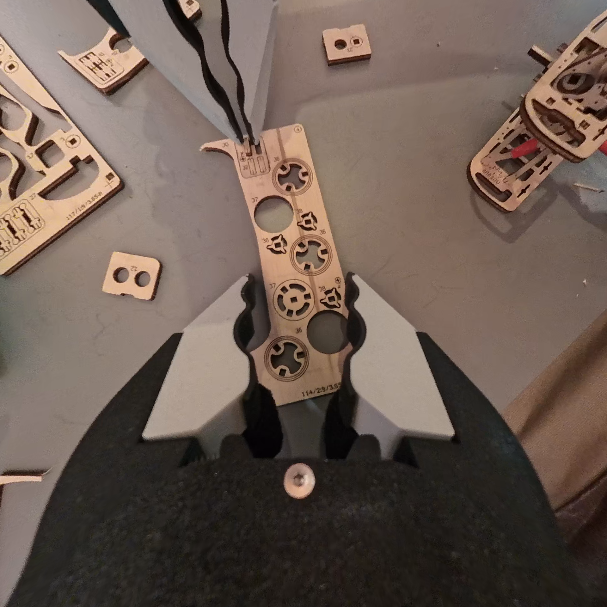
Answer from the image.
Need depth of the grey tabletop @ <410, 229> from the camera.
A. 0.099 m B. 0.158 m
B.
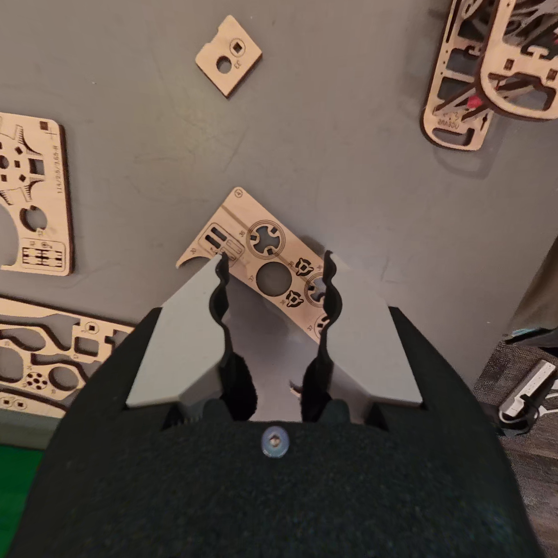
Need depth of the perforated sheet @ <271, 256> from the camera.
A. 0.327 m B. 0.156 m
B.
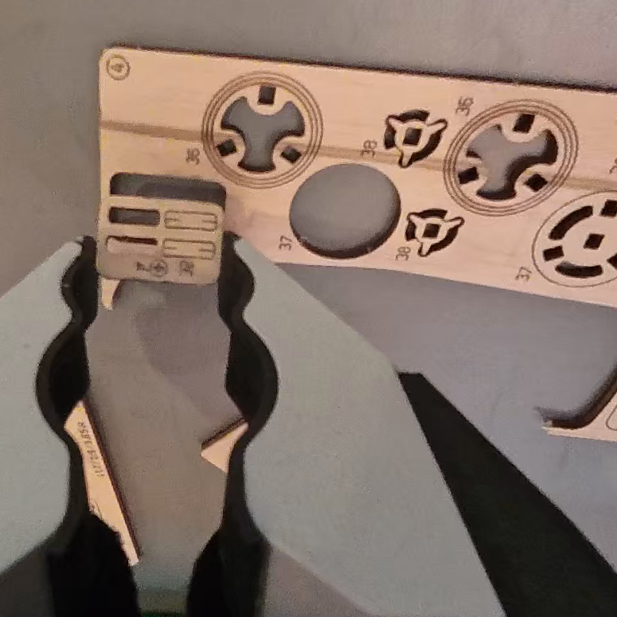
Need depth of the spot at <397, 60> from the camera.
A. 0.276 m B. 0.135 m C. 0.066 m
B.
